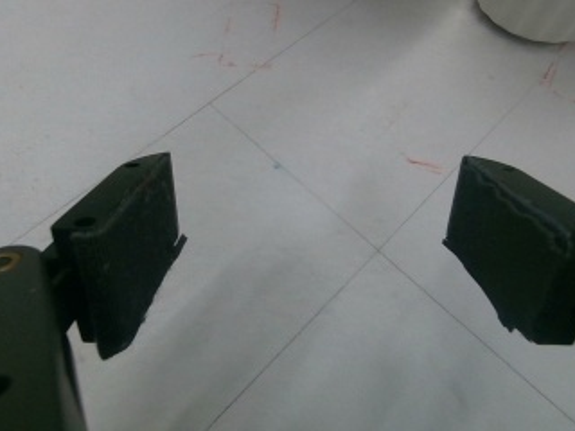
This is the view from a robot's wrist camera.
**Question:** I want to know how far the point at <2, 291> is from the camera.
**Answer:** Somewhere near 64 millimetres.

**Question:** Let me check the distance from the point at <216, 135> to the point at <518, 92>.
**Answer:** It's about 133 millimetres.

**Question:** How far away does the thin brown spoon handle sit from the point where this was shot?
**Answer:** I'd need a view that shows the thin brown spoon handle, and this one doesn't.

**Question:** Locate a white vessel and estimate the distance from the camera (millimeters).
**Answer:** <547, 18>, 166 millimetres

